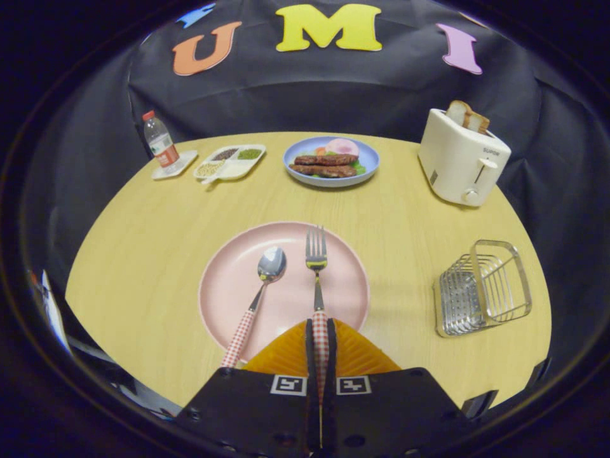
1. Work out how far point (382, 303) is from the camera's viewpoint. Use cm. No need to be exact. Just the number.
22
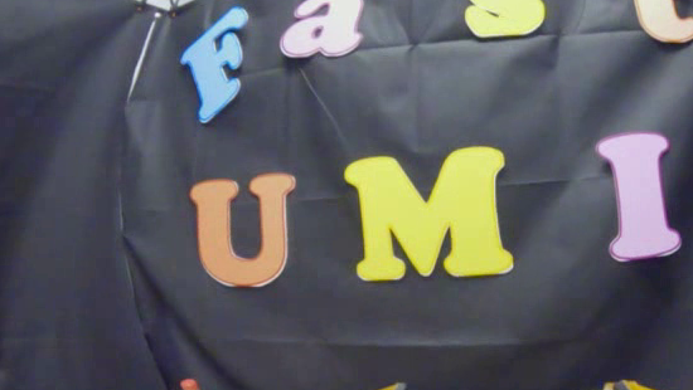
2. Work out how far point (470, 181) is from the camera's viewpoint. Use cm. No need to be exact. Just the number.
81
